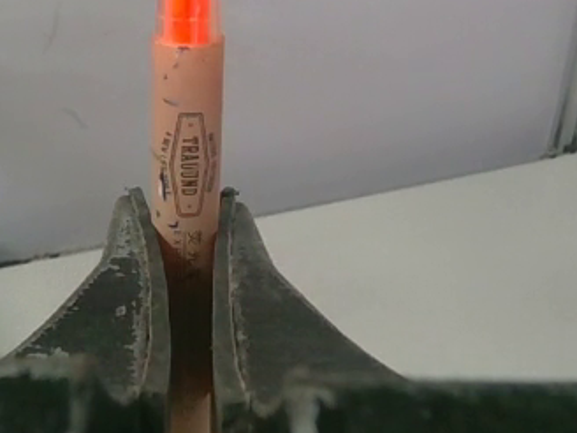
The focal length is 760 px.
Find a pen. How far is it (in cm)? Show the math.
Position in the image: (189, 27)
Edges: (152, 151), (221, 152)
Size in pixels = √((221 - 152)² + (152 - 151)²) = 69 px
Physical size ≈ 1.0 cm
Distance = focal length × physical size / size in pixels = 760 × 1.0 / 69 = 11.0 cm
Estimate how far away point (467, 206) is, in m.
0.817
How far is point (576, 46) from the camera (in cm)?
89.2
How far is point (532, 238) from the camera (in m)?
0.766
